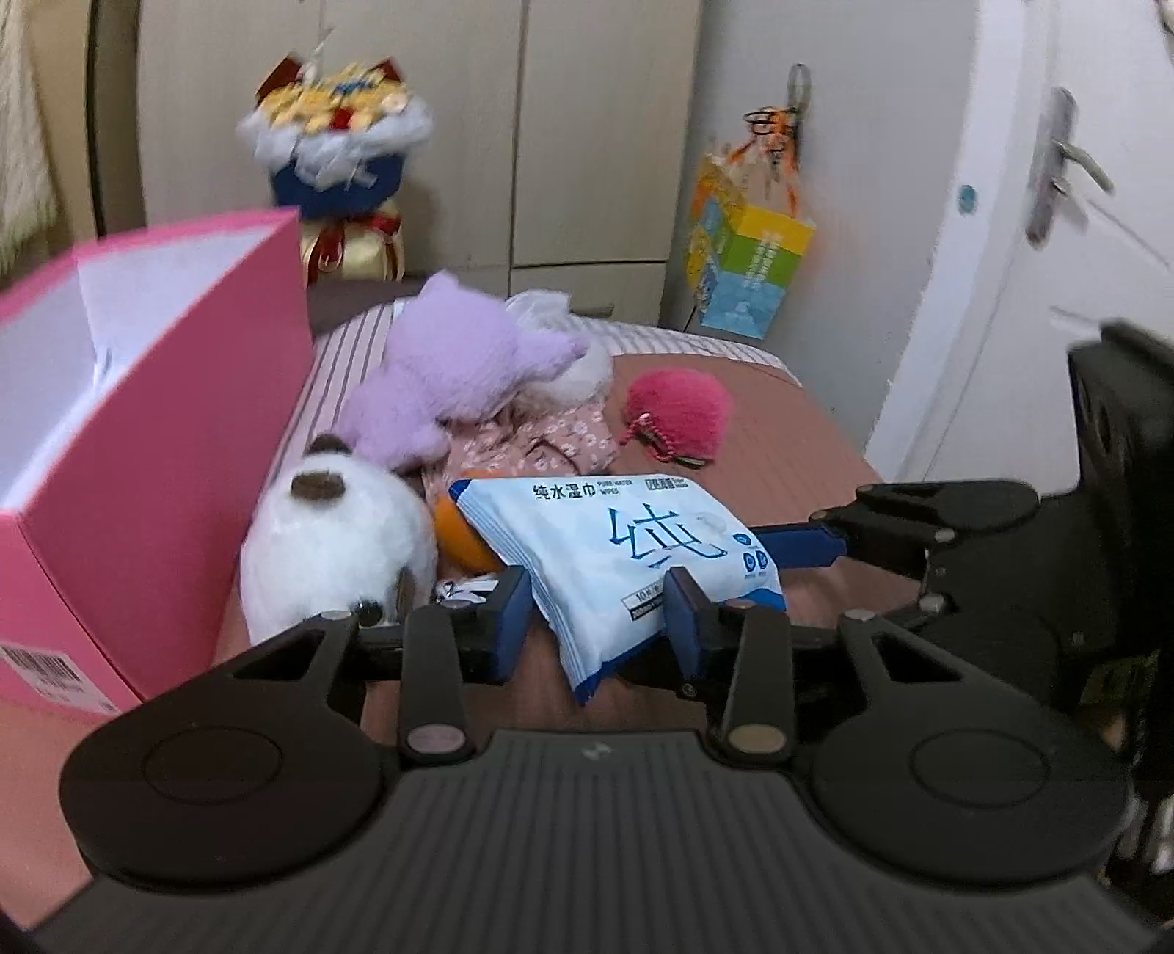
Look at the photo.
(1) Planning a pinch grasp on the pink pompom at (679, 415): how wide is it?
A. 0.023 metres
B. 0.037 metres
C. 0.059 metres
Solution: C
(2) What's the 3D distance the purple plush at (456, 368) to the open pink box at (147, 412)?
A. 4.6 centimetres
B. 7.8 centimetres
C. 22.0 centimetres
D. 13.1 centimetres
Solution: D
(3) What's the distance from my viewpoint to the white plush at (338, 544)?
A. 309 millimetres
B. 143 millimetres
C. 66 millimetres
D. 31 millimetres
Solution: B
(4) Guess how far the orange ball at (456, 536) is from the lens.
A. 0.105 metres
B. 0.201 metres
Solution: B
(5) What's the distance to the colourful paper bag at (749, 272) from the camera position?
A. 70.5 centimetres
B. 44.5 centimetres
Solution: A
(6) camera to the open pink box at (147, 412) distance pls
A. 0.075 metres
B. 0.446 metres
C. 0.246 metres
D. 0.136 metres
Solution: D
